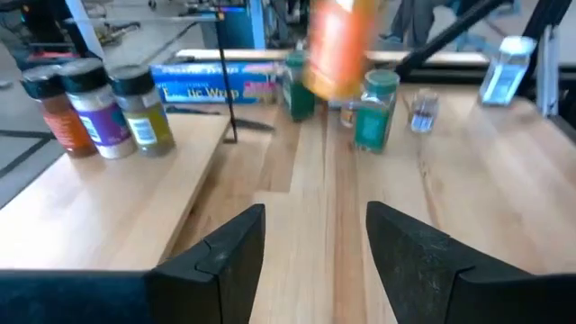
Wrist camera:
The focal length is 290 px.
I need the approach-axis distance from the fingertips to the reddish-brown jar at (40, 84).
21.7 centimeters

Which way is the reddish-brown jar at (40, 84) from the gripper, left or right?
left

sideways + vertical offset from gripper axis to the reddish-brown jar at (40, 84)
27.3 centimeters to the left and 3.2 centimeters up

